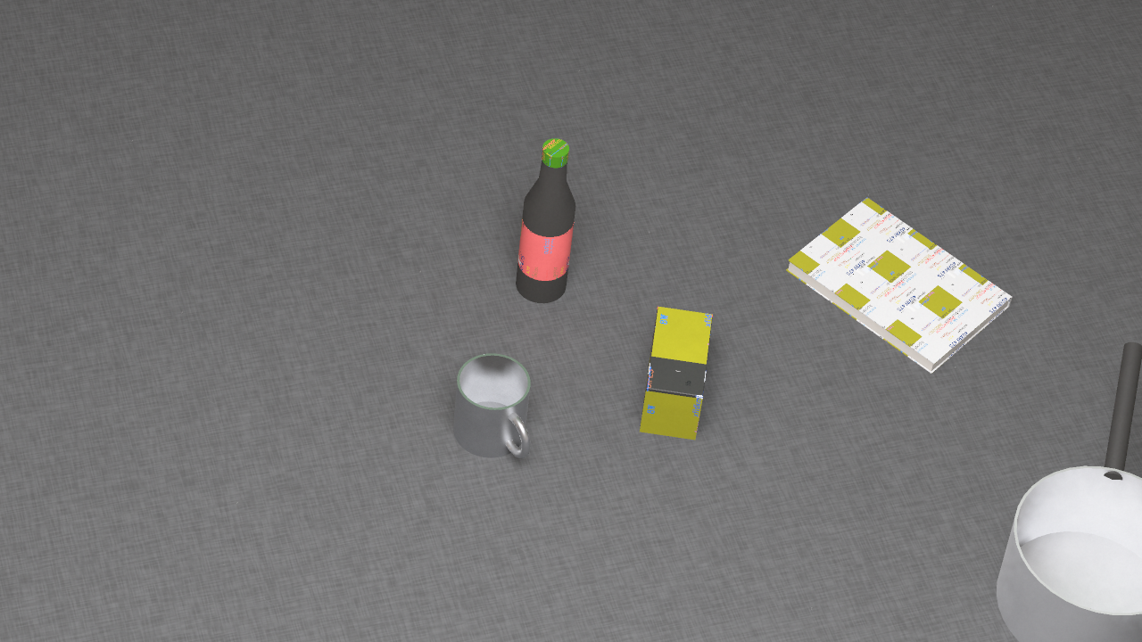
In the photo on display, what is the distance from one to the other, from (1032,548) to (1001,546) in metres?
0.04

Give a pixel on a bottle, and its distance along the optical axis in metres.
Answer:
(547, 229), 3.357 metres

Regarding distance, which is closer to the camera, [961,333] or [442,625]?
[442,625]

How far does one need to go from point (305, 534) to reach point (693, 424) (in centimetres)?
45.8

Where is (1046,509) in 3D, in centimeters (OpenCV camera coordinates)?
(52.6, 20.9, 324.2)

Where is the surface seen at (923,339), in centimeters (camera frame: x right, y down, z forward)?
(41.4, 2.1, 344.0)

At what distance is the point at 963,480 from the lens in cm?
332.8

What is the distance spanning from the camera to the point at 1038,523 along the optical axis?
10.679ft

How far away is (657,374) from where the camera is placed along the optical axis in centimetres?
329.2

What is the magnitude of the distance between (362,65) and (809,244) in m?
0.62

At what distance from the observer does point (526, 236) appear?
3.38 m

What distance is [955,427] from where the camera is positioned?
3379 millimetres

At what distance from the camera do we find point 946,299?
348.5cm

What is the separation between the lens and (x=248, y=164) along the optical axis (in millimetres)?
3563

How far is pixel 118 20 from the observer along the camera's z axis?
3710 mm

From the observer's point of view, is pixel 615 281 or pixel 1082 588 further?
pixel 615 281

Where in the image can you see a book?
(898, 284)

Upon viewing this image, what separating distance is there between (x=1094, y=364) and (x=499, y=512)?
74.8 cm
